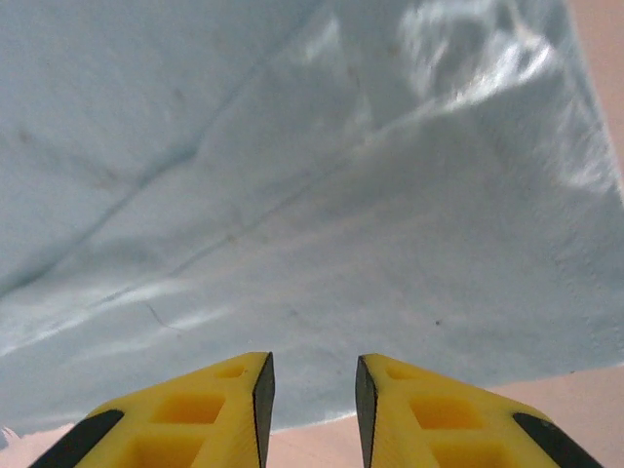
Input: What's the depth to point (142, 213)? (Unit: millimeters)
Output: 139
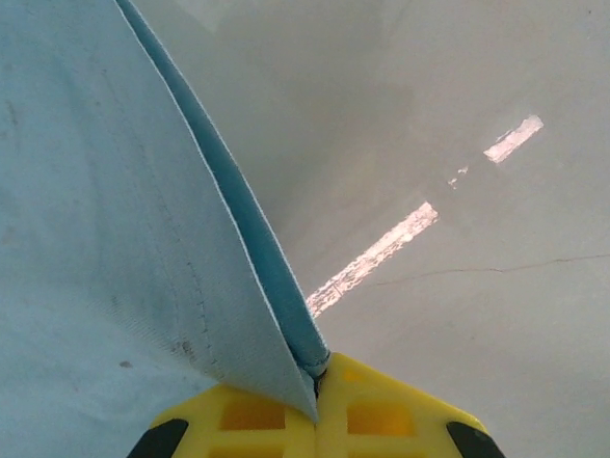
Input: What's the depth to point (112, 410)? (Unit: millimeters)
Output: 166
